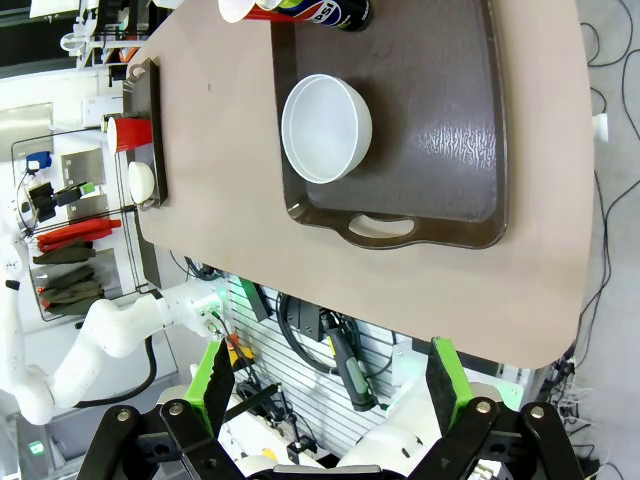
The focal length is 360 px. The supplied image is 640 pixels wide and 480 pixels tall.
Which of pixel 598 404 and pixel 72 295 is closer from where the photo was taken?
pixel 598 404

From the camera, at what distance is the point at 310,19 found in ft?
0.998

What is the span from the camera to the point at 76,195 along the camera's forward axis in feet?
2.339

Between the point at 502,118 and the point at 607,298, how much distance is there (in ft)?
3.340

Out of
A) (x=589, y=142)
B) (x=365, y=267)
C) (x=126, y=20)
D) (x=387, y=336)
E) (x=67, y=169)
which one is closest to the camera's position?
(x=589, y=142)

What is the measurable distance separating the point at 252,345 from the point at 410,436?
662mm

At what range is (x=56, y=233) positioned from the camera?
10.318 feet

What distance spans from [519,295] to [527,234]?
5.9cm

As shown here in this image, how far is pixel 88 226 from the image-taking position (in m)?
3.408

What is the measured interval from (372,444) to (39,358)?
4.495 metres

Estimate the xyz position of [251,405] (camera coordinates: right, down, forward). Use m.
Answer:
(-0.200, 0.430, 0.915)

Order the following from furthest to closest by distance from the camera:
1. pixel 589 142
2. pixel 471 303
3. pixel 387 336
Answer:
pixel 387 336 → pixel 471 303 → pixel 589 142

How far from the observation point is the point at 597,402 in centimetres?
94.5

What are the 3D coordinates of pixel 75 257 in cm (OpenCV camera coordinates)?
(-273.1, 10.7, 332.9)

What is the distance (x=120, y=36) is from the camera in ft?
7.381

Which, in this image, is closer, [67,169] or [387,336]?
[387,336]

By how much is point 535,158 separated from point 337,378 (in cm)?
64.2

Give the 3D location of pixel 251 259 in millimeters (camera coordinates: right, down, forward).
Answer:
(-127, 20, 619)

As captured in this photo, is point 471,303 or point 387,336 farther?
point 387,336

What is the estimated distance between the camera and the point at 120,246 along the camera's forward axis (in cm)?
385.1

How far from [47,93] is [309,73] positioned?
13.232 feet

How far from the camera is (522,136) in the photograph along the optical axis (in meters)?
0.267

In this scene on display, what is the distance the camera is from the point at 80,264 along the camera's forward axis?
11.430 ft
